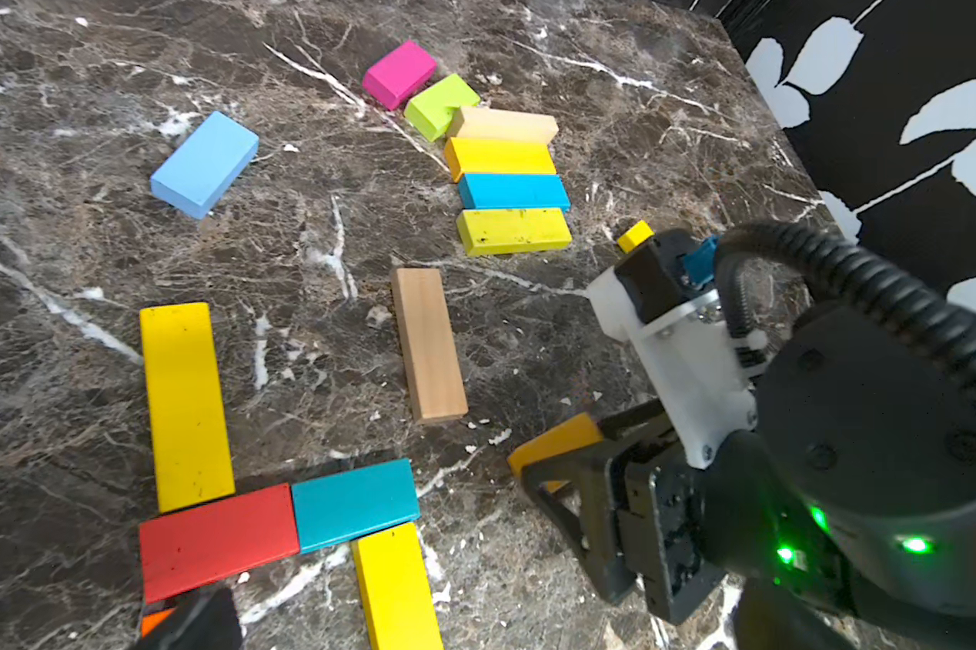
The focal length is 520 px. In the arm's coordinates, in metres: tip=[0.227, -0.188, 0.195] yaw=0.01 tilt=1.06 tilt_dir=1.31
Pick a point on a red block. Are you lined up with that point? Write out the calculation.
Red block: at (202, 544)
Where the gripper would land if lowered vertically: (306, 623)
Gap right in the image ≈ -0.051 m
Gap up in the image ≈ 0.028 m
Image right, in the arm's axes = (cos(yaw), sin(yaw)) = (cos(0.01), sin(0.01)) = (1.000, 0.010)
Image up, in the arm's axes = (-sin(yaw), cos(yaw)) = (-0.010, 1.000)
Move = gap right × image right + gap up × image up = -0.051 × (1.000, 0.010) + 0.028 × (-0.010, 1.000) = (-0.051, 0.027) m
Target = tip + move = (0.227, -0.188) + (-0.051, 0.027) = (0.176, -0.161) m
Length of the move = √((-0.051)² + 0.027²) = 0.058 m
Lined up (within 0.02 m)? 0.058 ≥ 0.02, so no
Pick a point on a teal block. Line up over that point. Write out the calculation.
Teal block: at (346, 505)
Where the gripper would land if lowered vertically: (306, 623)
Gap right in the image ≈ 0.008 m
Gap up in the image ≈ 0.047 m
Image right, in the arm's axes = (cos(yaw), sin(yaw)) = (cos(0.01), sin(0.01)) = (1.000, 0.010)
Image up, in the arm's axes = (-sin(yaw), cos(yaw)) = (-0.010, 1.000)
Move = gap right × image right + gap up × image up = 0.008 × (1.000, 0.010) + 0.047 × (-0.010, 1.000) = (0.008, 0.047) m
Target = tip + move = (0.227, -0.188) + (0.008, 0.047) = (0.235, -0.141) m
Length of the move = √(0.008² + 0.047²) = 0.048 m
Already lined up (within 0.02 m)? 0.048 ≥ 0.02, so no
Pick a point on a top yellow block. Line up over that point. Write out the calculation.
Top yellow block: at (192, 476)
Where the gripper would land if lowered vertically: (306, 623)
Gap right in the image ≈ -0.060 m
Gap up in the image ≈ 0.053 m
Image right, in the arm's axes = (cos(yaw), sin(yaw)) = (cos(0.01), sin(0.01)) = (1.000, 0.010)
Image up, in the arm's axes = (-sin(yaw), cos(yaw)) = (-0.010, 1.000)
Move = gap right × image right + gap up × image up = -0.060 × (1.000, 0.010) + 0.053 × (-0.010, 1.000) = (-0.061, 0.052) m
Target = tip + move = (0.227, -0.188) + (-0.061, 0.052) = (0.166, -0.136) m
Length of the move = √((-0.061)² + 0.052²) = 0.080 m
Already lined up (within 0.02 m)? 0.080 ≥ 0.02, so no
